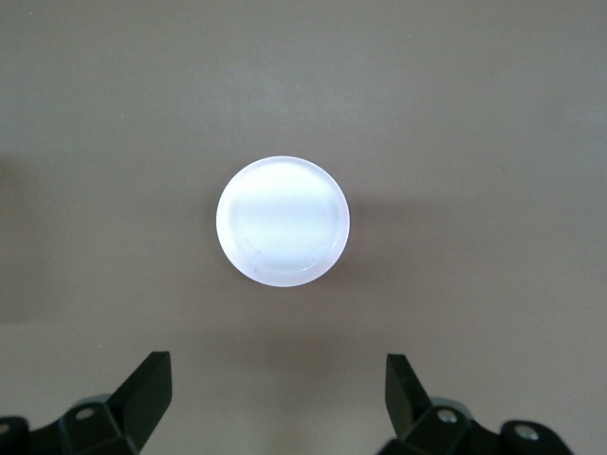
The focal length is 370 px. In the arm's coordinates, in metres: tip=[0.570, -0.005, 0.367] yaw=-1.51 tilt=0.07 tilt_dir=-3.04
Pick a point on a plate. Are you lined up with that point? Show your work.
Plate: at (283, 213)
Where the gripper would land: (294, 222)
Gap right in the image ≈ -0.016 m
Gap up in the image ≈ 0.013 m
Image right, in the arm's axes = (cos(yaw), sin(yaw)) = (cos(-1.51), sin(-1.51)) = (0.061, -0.998)
Image up, in the arm's axes = (-sin(yaw), cos(yaw)) = (0.998, 0.061)
Move = gap right * image right + gap up * image up = -0.016 * (0.061, -0.998) + 0.013 * (0.998, 0.061) = (0.012, 0.017) m
Goal = tip + move = (0.570, -0.005) + (0.012, 0.017) = (0.582, 0.012) m
Distance to move = sqrt(0.012^2 + 0.017^2) = 0.021 m
Lined up (within 0.02 m)? 0.021 >= 0.02, so no
